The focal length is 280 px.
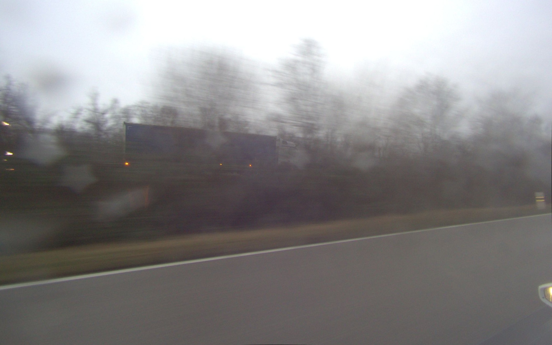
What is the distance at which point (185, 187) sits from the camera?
350 inches

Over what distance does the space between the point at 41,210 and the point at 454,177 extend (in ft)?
66.7

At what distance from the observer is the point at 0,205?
7442mm

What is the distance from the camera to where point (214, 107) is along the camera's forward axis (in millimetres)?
11963

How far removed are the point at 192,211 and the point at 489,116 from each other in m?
20.9

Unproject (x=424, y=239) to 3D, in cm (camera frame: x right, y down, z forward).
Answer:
(347, 148, 672)

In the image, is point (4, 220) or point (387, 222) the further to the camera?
point (387, 222)

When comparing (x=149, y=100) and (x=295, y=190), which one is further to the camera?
(x=149, y=100)

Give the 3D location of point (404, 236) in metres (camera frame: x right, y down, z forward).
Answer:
(3.20, 1.49, 7.14)

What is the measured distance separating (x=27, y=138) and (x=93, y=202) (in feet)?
8.59

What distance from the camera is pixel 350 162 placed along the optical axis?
1399 cm

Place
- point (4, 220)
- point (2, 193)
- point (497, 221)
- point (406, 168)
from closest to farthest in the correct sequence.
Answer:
point (4, 220) → point (2, 193) → point (497, 221) → point (406, 168)

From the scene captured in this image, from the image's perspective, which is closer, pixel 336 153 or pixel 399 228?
pixel 399 228

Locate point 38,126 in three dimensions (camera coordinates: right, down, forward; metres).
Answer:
(-8.42, -1.62, 9.96)

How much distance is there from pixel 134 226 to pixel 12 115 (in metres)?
4.93

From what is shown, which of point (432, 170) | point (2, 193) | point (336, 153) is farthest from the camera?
point (432, 170)

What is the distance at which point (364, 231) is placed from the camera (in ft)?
24.5

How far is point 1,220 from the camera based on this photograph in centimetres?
665

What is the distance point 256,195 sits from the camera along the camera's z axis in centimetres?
1067

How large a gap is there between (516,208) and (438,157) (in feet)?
17.8

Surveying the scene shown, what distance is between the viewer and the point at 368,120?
1392 cm

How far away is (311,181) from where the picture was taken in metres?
11.7

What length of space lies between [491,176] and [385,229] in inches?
694
